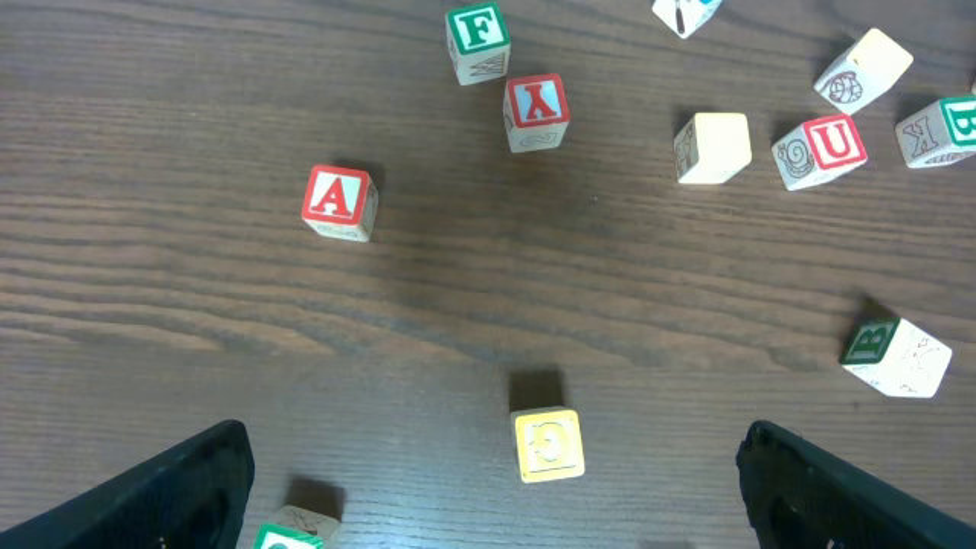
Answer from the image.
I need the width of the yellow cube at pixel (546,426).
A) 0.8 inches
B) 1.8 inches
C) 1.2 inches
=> C)
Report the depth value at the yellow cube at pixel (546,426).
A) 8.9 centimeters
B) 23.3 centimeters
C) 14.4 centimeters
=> B)
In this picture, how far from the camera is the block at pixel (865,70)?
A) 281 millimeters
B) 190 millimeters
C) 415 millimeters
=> A)
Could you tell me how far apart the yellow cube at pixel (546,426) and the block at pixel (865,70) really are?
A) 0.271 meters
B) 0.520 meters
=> A)
